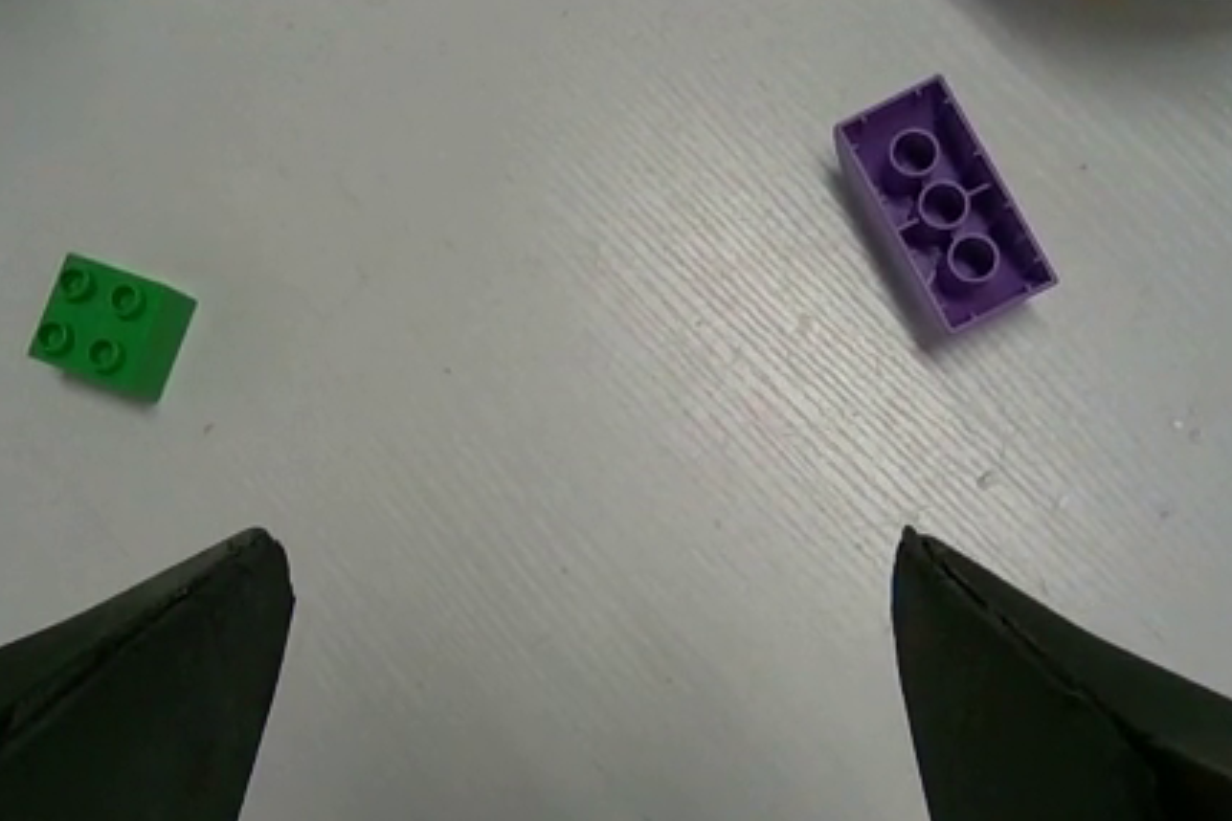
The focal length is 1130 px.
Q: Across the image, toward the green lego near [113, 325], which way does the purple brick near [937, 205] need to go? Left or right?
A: left
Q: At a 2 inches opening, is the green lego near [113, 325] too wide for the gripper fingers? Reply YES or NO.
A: NO
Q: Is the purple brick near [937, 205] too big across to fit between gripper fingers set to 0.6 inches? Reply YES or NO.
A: YES
